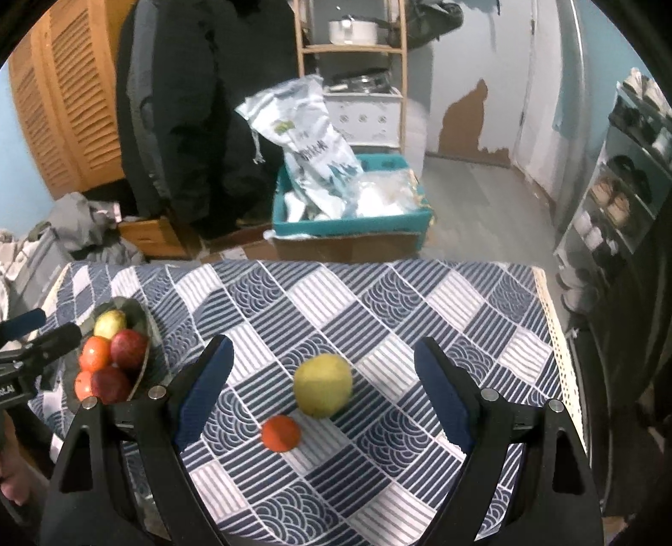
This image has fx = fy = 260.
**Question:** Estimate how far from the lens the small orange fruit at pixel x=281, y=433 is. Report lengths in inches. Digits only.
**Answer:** 9.4

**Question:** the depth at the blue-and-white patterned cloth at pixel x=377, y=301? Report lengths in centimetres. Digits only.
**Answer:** 38.6

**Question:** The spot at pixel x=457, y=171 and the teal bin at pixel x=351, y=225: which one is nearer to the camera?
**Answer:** teal bin at pixel x=351, y=225

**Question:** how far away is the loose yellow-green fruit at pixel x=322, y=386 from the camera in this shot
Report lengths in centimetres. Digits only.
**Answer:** 25.8

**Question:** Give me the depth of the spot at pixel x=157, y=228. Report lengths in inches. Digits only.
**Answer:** 31.9

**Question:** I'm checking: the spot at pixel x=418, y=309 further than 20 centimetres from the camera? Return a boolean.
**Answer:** True

